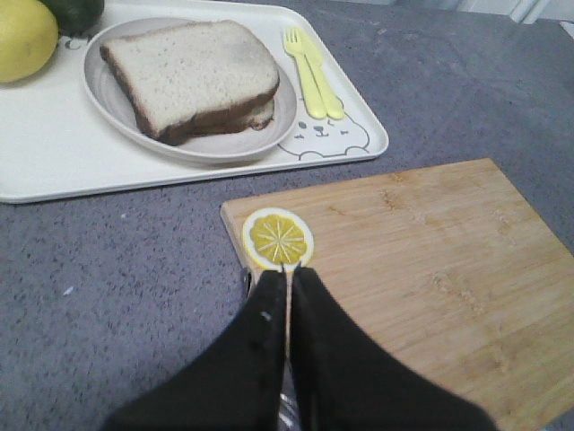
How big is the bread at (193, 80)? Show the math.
Actual size ≈ 13.7 cm
Edge pixels: (124, 92), (276, 66)
Apparent size = √((276 − 124)² + (92 − 66)²) = 154 px
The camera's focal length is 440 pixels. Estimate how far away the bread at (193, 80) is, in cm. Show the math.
Depth = focal length × actual size ÷ apparent size = 440 × 13.7 ÷ 154 = 39.1 cm
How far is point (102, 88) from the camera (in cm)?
39.8
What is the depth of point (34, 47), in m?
0.36
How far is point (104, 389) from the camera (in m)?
0.26
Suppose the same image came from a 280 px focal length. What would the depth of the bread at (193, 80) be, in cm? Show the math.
Depth = focal length × actual size ÷ apparent size = 280 × 13.7 ÷ 154 = 24.9 cm
